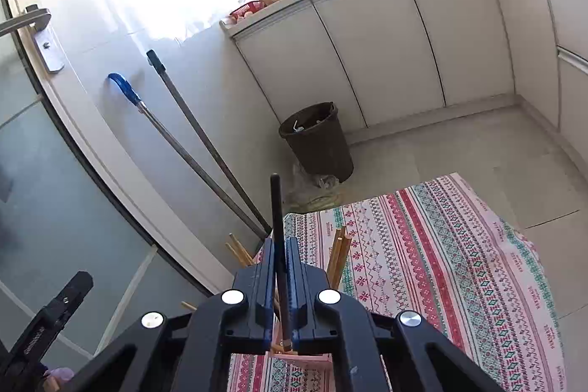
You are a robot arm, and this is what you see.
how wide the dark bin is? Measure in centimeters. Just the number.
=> 21.6
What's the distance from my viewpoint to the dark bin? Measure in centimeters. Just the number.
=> 98.2
